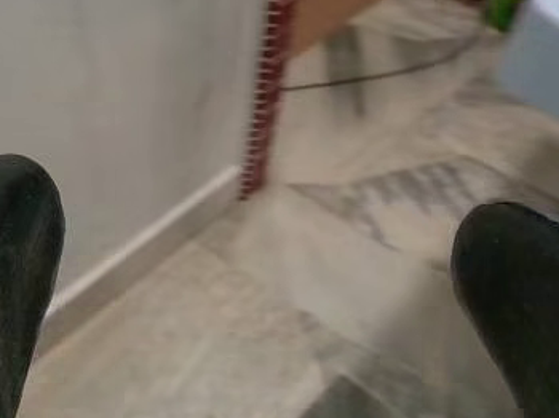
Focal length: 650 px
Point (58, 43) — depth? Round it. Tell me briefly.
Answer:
Relative to the camera, point (58, 43) sits at a depth of 64 cm.
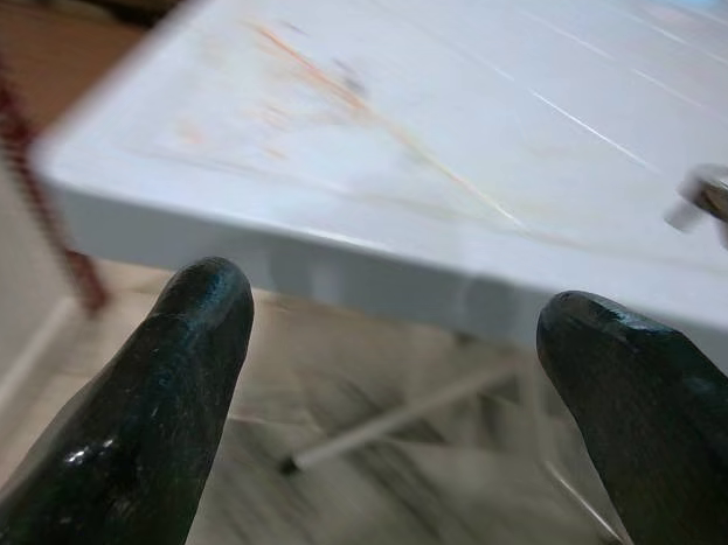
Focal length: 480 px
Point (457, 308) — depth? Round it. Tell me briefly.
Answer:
Relative to the camera, point (457, 308) sits at a depth of 21 cm.
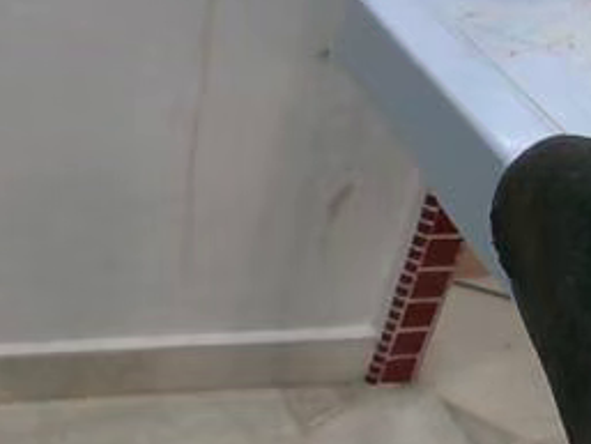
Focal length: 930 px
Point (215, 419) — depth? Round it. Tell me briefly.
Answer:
Relative to the camera, point (215, 419) sits at a depth of 119 cm.
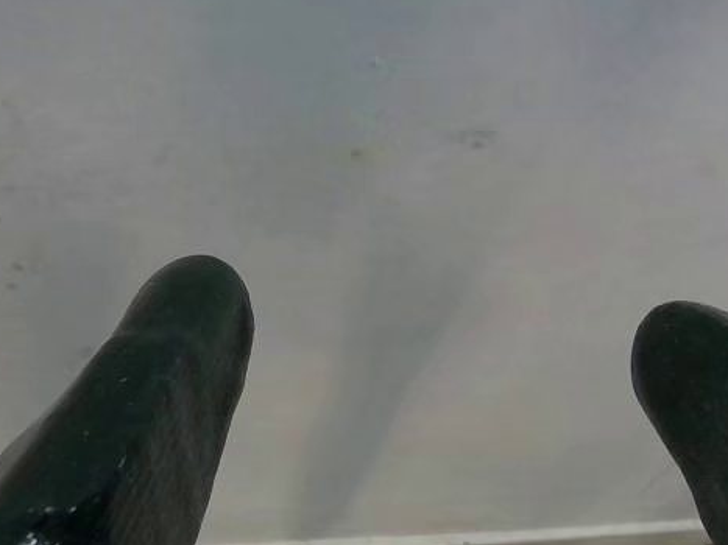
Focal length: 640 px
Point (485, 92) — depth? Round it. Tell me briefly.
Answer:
Relative to the camera, point (485, 92) sits at a depth of 38 cm.
